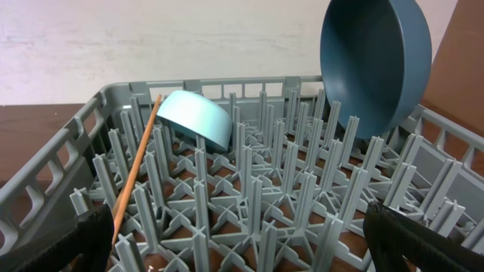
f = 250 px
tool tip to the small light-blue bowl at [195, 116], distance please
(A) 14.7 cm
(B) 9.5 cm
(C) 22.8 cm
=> C
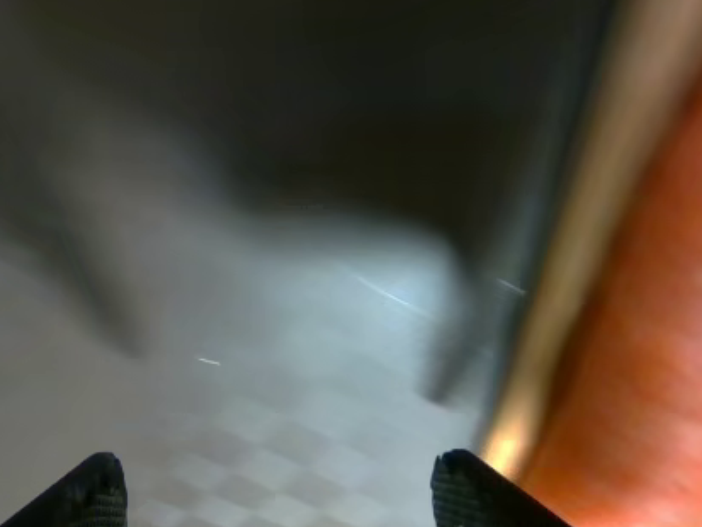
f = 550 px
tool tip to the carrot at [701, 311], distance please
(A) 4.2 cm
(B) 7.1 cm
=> B
